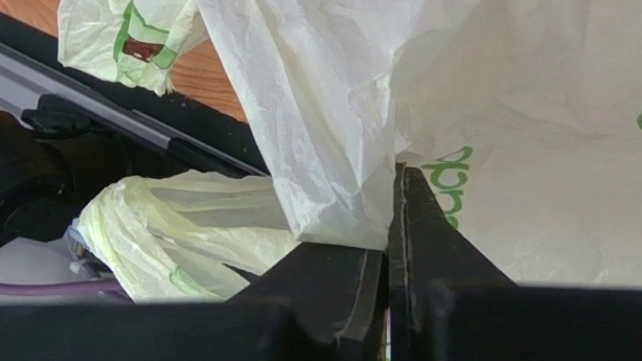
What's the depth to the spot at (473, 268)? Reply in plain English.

Roughly 8.7 cm from the viewpoint.

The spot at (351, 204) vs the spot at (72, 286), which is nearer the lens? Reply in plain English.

The spot at (351, 204) is closer to the camera.

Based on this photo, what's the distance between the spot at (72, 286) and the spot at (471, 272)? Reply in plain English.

approx 59.7 cm

